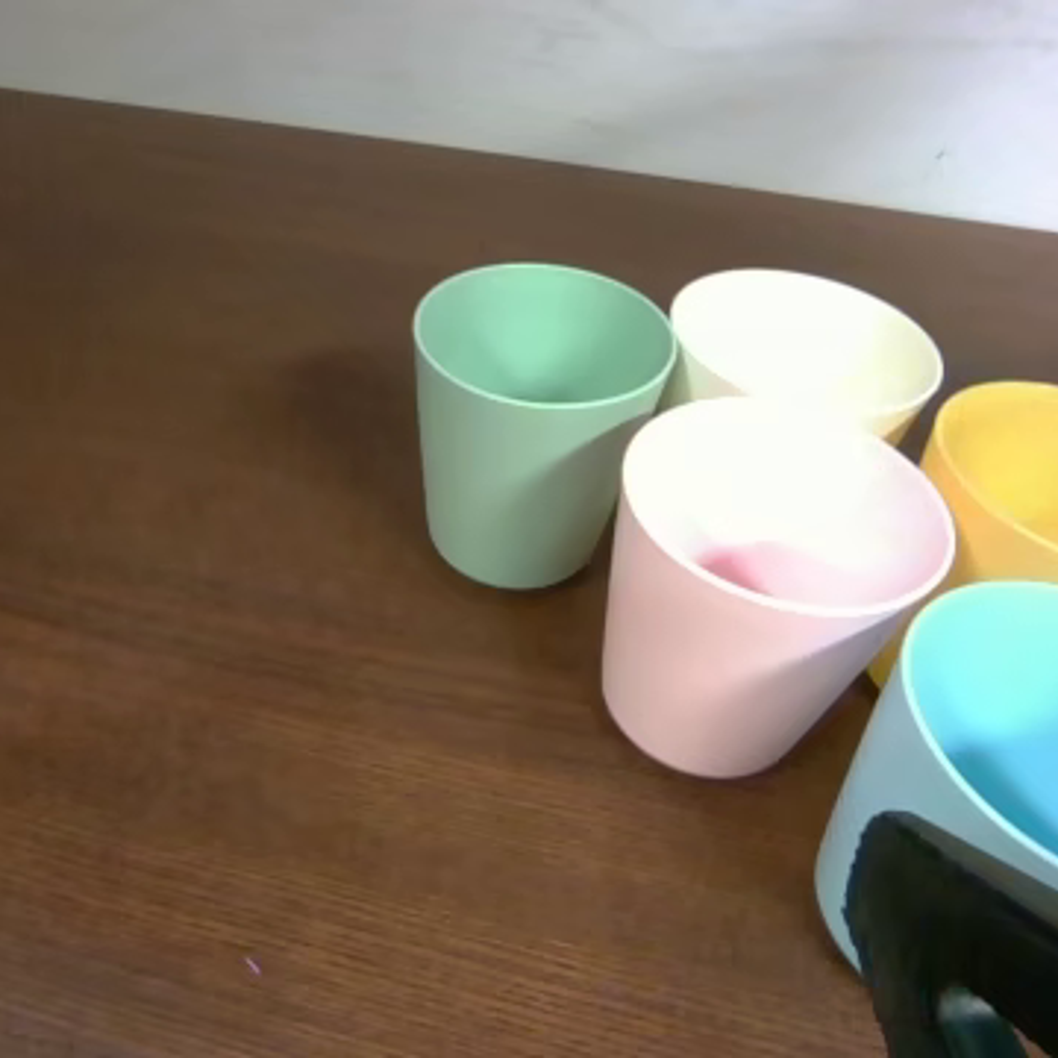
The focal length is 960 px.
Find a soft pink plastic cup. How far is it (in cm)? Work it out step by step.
Pixel: (786, 545)
Edge pixels: (610, 709), (857, 430)
Apparent size = √((857 - 610)² + (709 - 430)²) = 373 px
Actual size ≈ 9.9 cm
Distance = focal length × actual size / apparent size = 960 × 9.9 / 373 = 25.5 cm
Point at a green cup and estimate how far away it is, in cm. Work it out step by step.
Pixel: (542, 339)
Edge pixels: (545, 265), (545, 583)
Apparent size = 583 - 265 = 318 px
Actual size ≈ 10.1 cm
Distance = focal length × actual size / apparent size = 960 × 10.1 / 318 = 30.5 cm
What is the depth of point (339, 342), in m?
0.420
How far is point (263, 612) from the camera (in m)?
0.305
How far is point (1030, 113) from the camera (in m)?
0.502
